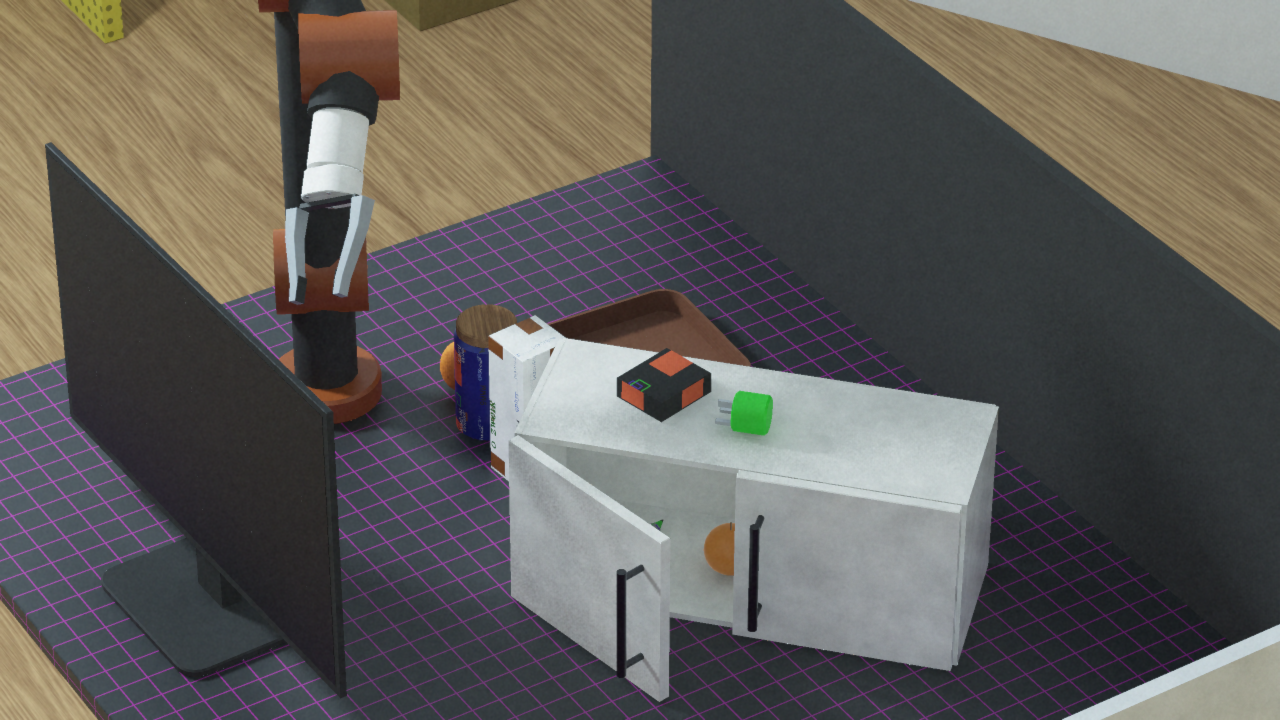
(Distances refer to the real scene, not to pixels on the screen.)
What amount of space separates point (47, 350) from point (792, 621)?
2.382 metres

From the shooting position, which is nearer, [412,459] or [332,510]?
[332,510]

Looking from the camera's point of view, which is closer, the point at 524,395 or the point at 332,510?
the point at 332,510

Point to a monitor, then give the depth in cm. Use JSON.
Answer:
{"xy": [198, 448], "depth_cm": 453.2}

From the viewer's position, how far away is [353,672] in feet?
15.043

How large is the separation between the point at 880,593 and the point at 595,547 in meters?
0.318

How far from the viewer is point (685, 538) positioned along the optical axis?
15.650 ft

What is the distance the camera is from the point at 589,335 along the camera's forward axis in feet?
16.749

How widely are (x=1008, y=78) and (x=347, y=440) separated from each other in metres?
2.701

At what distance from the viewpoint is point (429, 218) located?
22.960 feet

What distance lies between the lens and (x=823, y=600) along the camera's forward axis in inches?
180.15

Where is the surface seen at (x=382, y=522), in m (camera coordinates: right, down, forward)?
(-0.298, 0.188, 4.804)

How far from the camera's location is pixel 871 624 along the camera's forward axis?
457.8cm

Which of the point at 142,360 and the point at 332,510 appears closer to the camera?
the point at 332,510

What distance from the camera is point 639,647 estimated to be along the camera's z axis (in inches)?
178.28

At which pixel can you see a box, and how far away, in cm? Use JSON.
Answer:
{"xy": [664, 384], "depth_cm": 460.0}

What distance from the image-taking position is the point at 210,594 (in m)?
4.676

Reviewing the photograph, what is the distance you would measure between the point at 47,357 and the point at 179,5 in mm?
1108

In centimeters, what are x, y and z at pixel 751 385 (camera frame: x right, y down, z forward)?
(12.5, 2.9, 464.6)
